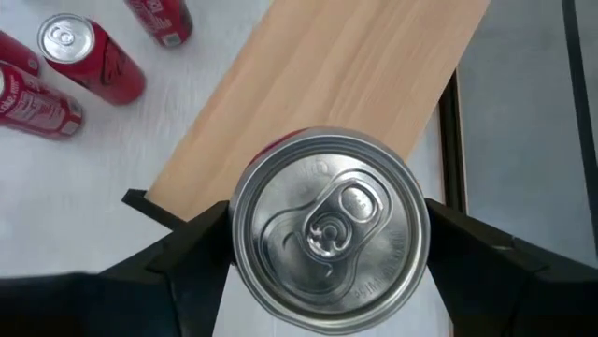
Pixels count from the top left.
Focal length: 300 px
Euclidean distance the can at (x=327, y=230) to the point at (x=575, y=28): 213.4 cm
nearer of the point at (x=479, y=175) and the can at (x=327, y=230): The can at (x=327, y=230)
distant one of the point at (x=343, y=239), the point at (x=271, y=94): The point at (x=271, y=94)
